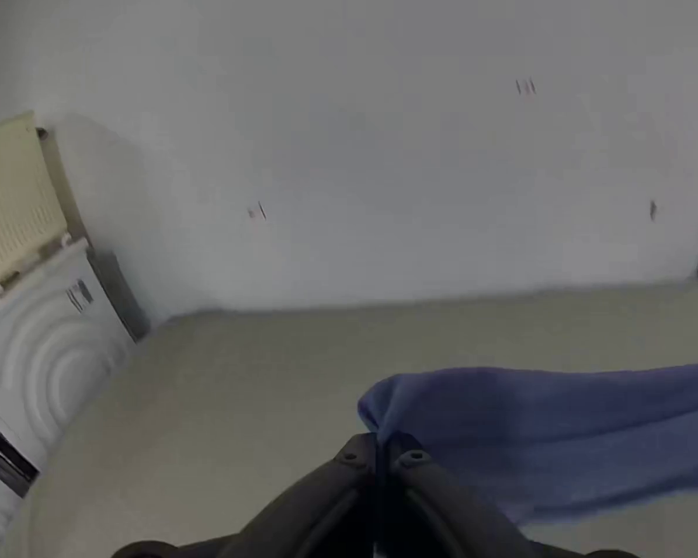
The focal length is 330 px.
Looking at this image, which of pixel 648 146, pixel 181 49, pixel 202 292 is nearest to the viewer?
pixel 648 146

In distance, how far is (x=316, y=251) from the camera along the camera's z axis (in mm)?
809

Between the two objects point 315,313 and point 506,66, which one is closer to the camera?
point 506,66

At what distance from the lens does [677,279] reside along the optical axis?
57.0 centimetres

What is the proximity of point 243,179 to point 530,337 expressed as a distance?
72.2 cm

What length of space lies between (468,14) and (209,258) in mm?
867

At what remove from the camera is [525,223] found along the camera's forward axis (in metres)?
0.655

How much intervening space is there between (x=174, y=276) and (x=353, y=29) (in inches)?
33.16

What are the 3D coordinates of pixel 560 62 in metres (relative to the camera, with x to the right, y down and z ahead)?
(0.402, -0.443, 0.478)

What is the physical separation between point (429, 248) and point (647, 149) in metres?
0.574

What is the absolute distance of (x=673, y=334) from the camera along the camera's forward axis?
43.3 cm

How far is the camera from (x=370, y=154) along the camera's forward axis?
26.38 inches

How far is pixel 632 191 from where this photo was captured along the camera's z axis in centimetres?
54.8

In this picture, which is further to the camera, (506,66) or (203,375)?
(203,375)

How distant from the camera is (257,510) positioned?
1.248 feet

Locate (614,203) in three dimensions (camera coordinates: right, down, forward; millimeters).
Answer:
(590, -184, 576)

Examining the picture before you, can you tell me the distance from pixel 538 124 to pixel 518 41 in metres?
0.178

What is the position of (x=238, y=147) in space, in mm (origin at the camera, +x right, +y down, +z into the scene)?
(-266, -311, 725)

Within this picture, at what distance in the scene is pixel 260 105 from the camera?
0.666m

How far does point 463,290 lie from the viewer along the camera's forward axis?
2.519 ft

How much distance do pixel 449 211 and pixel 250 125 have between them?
19.24 inches

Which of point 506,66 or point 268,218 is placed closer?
point 506,66

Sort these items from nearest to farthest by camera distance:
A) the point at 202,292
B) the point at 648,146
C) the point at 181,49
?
the point at 648,146
the point at 181,49
the point at 202,292
